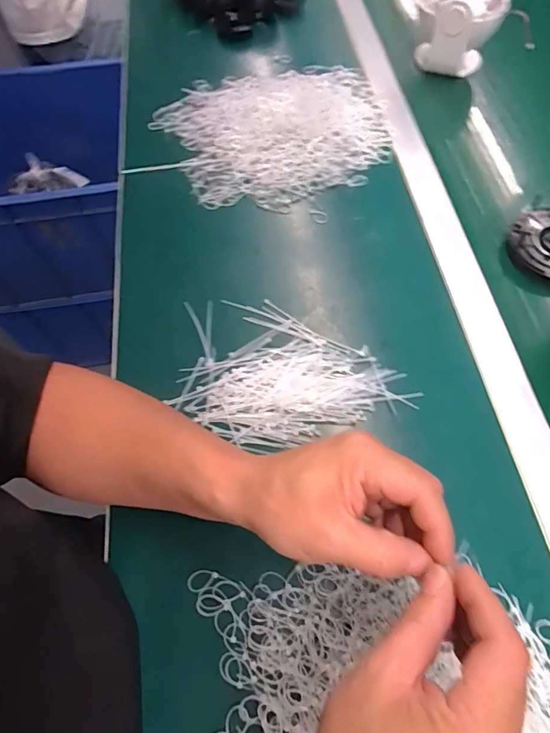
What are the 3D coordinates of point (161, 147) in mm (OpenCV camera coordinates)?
(-141, -279, 593)

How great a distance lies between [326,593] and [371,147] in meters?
0.51

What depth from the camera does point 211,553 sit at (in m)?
0.35

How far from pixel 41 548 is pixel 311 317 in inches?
11.63

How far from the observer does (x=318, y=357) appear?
1.383 feet

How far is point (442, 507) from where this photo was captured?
22.4cm

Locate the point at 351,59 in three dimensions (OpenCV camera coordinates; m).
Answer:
(0.126, -0.489, 0.722)

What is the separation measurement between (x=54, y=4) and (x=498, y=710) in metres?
1.35

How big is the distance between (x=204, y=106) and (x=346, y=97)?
0.19 metres

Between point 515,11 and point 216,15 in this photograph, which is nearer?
point 515,11

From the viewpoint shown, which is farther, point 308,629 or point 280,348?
point 280,348

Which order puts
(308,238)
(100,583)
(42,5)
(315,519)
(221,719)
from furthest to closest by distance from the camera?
1. (42,5)
2. (308,238)
3. (100,583)
4. (221,719)
5. (315,519)

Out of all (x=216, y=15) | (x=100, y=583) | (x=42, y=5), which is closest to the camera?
(x=100, y=583)

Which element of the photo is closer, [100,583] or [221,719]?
[221,719]

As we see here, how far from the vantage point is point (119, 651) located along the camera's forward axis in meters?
0.32

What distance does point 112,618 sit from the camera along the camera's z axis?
1.080 ft

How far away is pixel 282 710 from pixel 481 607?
0.17 meters

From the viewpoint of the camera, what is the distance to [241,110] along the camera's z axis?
58.7cm

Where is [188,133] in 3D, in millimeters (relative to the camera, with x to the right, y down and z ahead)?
(-108, -298, 595)

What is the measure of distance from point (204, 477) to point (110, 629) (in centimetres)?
15.1

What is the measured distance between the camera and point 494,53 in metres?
0.59

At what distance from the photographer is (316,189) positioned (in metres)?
0.54

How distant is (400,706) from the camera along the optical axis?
18.4 centimetres
